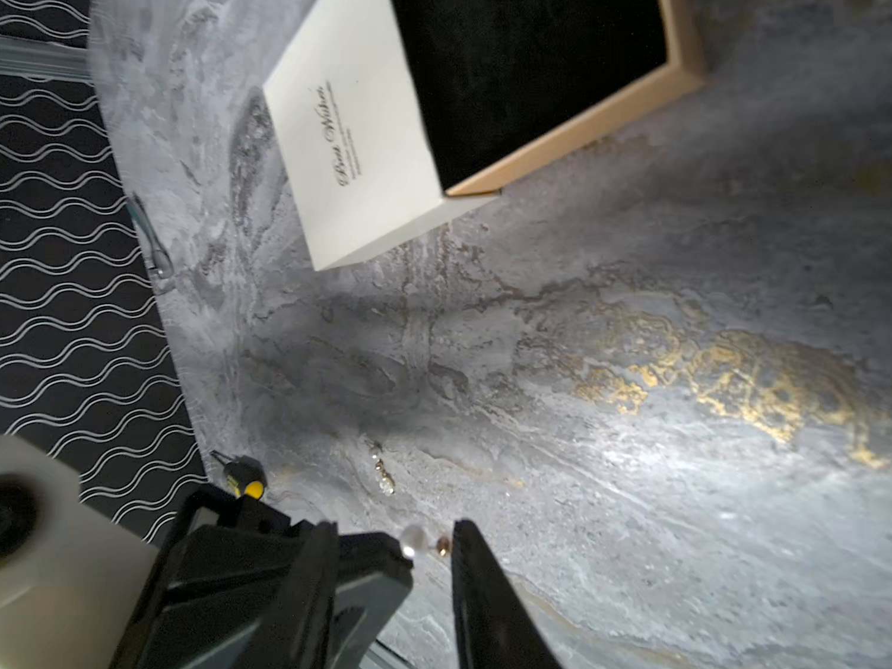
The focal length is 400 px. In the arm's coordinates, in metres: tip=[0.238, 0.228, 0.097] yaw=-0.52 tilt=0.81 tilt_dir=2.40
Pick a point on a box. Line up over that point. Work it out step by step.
Box: at (444, 79)
Spot straight below the gripper: (569, 405)
Gap right in the image ≈ -0.052 m
Gap up in the image ≈ 0.111 m
Image right, in the arm's axes = (cos(yaw), sin(yaw)) = (cos(-0.52), sin(-0.52)) = (0.868, -0.497)
Image up, in the arm's axes = (-sin(yaw), cos(yaw)) = (0.497, 0.868)
Move = gap right * image right + gap up * image up = -0.052 * (0.868, -0.497) + 0.111 * (0.497, 0.868) = (0.010, 0.122) m
Goal = tip + move = (0.238, 0.228) + (0.010, 0.122) = (0.248, 0.350) m
Distance to move = sqrt(0.010^2 + 0.122^2) = 0.122 m
Lined up before moving (within 0.02 m)? 0.122 >= 0.02, so no
